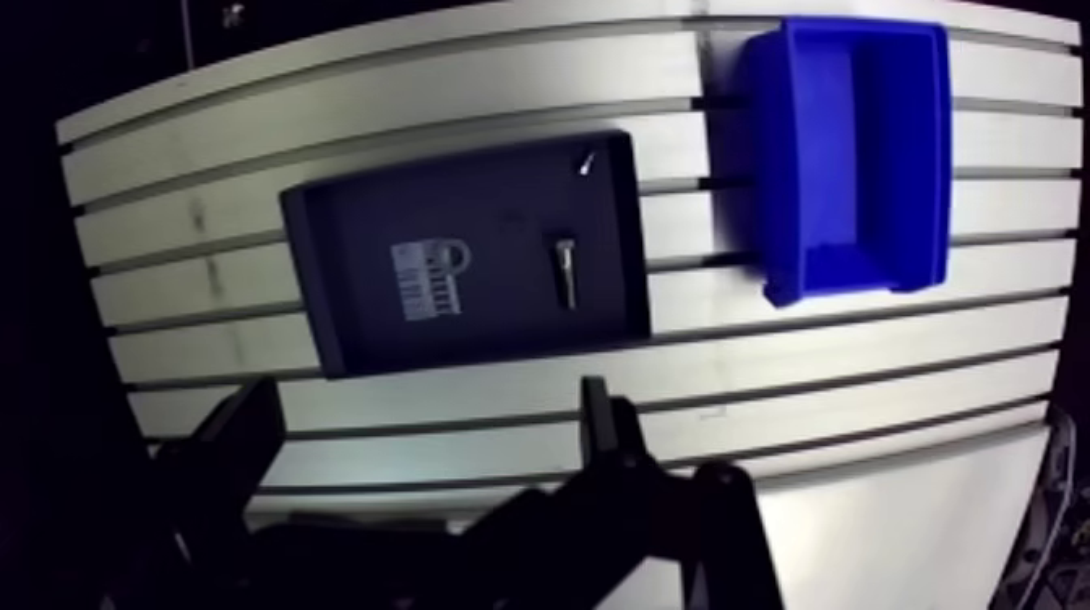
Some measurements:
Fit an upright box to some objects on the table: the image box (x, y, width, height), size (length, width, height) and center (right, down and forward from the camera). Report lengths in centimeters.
- blue plastic bin: [745, 18, 207, 289], [16.2, 10.9, 7.4], [17.8, -8.5, 32.8] cm

